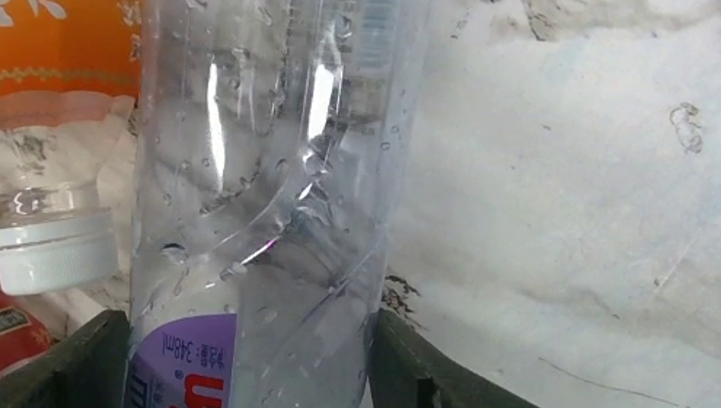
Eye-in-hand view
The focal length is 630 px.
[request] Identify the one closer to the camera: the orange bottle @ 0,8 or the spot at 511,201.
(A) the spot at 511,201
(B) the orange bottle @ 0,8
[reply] B
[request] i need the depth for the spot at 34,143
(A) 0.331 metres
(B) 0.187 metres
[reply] B
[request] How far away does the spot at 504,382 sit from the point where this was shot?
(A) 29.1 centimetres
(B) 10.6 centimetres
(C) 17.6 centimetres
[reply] C
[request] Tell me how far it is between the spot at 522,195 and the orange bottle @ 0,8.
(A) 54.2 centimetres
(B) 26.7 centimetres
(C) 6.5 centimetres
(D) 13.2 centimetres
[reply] D
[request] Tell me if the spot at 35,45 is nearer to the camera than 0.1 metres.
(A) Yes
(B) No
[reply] B
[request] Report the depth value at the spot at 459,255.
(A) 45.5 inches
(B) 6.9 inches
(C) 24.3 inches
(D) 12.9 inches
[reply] B
